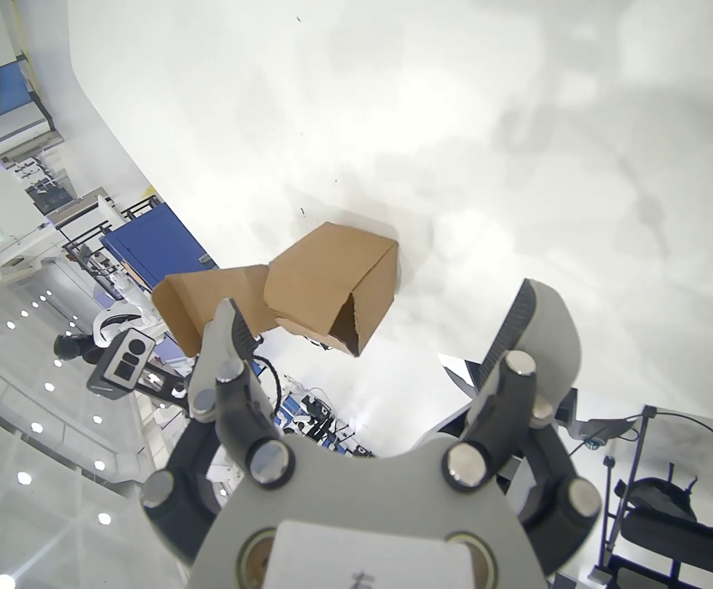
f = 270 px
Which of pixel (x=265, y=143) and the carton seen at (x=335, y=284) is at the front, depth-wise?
carton seen at (x=335, y=284)
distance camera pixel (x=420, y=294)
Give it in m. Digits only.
0.269
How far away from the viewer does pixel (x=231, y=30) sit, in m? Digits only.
0.193
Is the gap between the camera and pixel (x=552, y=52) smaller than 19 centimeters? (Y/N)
Y
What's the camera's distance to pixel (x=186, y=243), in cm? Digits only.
115.3
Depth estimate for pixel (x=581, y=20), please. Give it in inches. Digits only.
3.9
